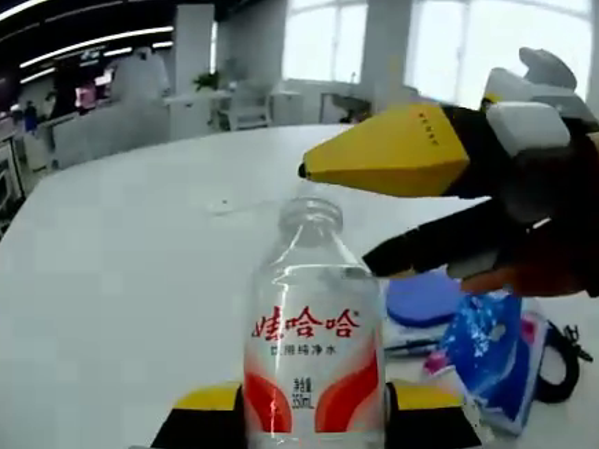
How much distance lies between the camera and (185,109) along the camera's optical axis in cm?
269.2

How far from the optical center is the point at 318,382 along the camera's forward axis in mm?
78

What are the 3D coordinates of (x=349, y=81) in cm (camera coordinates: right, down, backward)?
(56.9, -169.4, -313.7)

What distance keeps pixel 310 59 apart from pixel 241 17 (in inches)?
89.21

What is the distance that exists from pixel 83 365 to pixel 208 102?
311.6 centimetres

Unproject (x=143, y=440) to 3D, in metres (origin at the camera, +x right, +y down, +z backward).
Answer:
(-0.114, 0.149, -0.145)

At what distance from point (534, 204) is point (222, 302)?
27.0cm

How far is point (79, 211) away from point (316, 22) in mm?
3988

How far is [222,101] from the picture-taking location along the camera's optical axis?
9.881 ft

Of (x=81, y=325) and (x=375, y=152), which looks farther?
(x=81, y=325)

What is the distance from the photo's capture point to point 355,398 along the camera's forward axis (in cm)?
7.5

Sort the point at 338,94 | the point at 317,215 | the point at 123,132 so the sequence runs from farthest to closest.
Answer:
the point at 338,94 → the point at 123,132 → the point at 317,215

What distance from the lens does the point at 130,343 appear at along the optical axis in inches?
8.70

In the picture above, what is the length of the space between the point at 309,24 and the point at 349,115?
5.864ft

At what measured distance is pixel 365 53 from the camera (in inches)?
109.16

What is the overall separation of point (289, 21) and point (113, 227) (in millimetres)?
4496

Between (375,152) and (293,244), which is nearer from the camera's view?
(375,152)

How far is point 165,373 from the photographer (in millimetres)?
200

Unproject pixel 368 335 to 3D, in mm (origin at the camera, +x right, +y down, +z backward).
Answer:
(23, 36, -89)

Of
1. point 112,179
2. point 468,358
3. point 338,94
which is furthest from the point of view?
point 338,94

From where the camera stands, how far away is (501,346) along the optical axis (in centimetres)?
19.5

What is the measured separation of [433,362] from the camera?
0.20 m

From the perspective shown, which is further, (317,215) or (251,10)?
(251,10)
